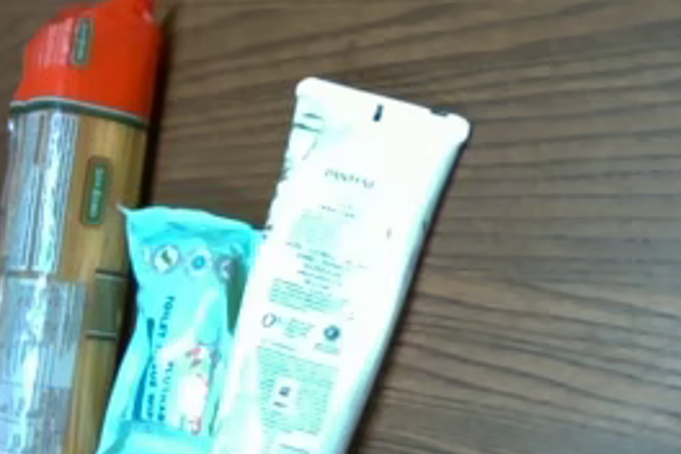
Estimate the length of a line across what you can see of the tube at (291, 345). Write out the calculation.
Physical span ≈ 5.9 cm
Endpoints: (234, 331), (377, 368)
Span in pixels = √((377 - 234)² + (368 - 331)²) = 148 px
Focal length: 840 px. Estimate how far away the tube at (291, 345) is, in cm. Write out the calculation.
Distance = focal length · physical span / span in pixels = 840 · 5.9 / 148 = 33.5 cm
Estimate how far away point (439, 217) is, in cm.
36.0
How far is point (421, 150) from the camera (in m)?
0.352
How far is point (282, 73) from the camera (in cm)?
40.2
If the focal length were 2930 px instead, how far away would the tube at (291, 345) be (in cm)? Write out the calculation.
Distance = focal length · physical span / span in pixels = 2930 · 5.9 / 148 = 116.8 cm
